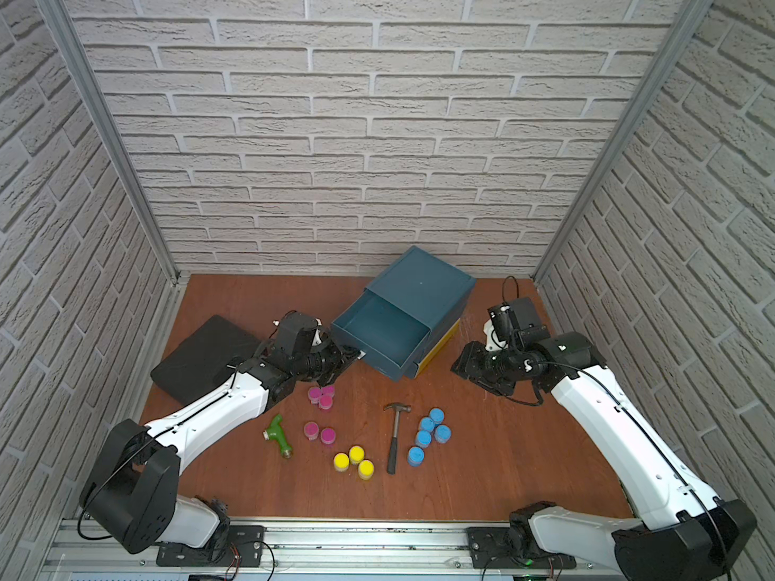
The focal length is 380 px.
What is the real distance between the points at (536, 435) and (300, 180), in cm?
86.6
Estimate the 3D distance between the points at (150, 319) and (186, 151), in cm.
50.2
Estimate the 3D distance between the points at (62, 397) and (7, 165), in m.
0.44
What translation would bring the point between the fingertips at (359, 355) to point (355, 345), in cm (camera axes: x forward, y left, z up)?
-0.4, 0.8, 2.3
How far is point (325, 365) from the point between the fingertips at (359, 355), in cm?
12.0
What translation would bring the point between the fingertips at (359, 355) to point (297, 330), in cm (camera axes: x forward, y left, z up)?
-19.3, 11.2, 6.3
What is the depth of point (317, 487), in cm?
83.4
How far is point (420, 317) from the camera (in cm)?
83.9
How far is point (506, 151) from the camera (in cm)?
94.8
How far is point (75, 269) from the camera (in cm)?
80.2
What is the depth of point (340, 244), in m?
1.18
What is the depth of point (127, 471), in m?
0.48
